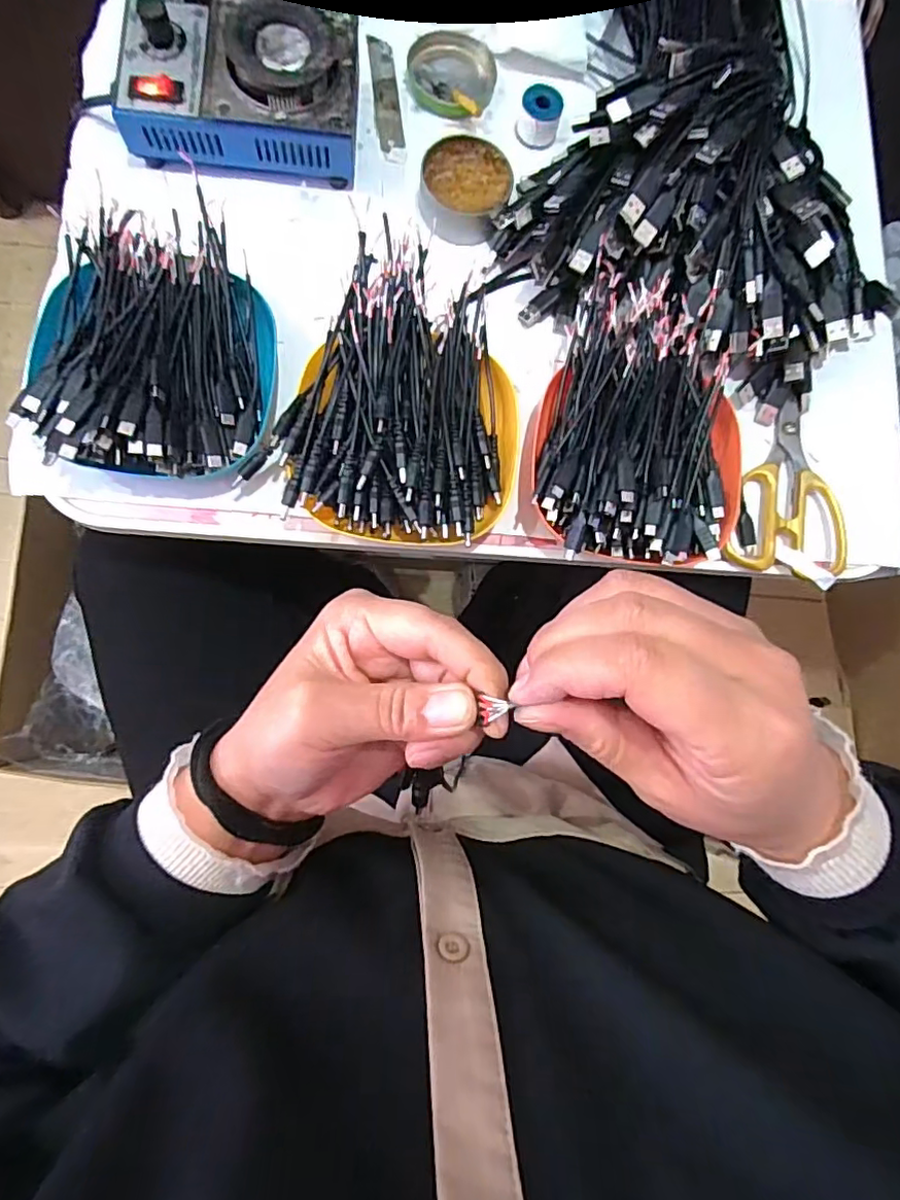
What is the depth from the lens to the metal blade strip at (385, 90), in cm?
44.1
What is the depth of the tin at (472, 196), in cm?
42.3
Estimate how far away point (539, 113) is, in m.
0.426
